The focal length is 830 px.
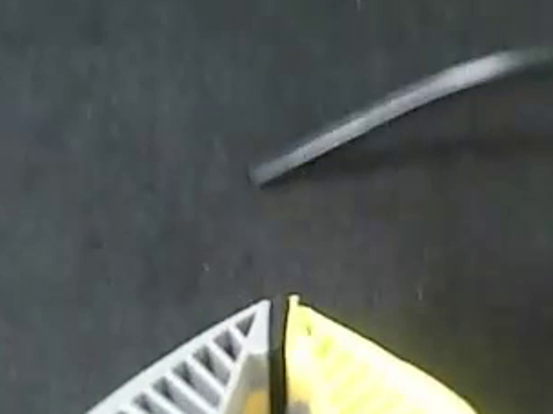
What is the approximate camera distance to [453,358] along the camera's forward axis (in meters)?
0.16

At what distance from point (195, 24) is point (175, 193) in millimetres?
41

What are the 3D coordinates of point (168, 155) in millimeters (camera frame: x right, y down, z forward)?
(-24, -11, 183)

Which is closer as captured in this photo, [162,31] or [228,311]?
[228,311]

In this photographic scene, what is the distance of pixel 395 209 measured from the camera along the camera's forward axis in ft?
0.56

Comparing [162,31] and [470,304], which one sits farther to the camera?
[162,31]

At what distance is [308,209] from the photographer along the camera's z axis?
17.5cm

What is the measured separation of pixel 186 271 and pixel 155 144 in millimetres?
30

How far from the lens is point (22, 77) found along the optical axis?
7.61 inches

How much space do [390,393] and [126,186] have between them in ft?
0.32

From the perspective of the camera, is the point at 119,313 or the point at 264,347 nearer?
the point at 264,347

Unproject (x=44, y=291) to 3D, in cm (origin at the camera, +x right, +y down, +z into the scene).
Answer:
(-4.9, 1.8, 17.8)

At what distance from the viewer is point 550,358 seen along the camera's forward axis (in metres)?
0.16

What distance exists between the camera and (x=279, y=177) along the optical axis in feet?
0.58

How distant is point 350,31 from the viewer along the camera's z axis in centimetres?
18.5

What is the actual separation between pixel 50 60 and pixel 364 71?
7.3cm

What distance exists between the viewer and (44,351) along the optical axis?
0.17m

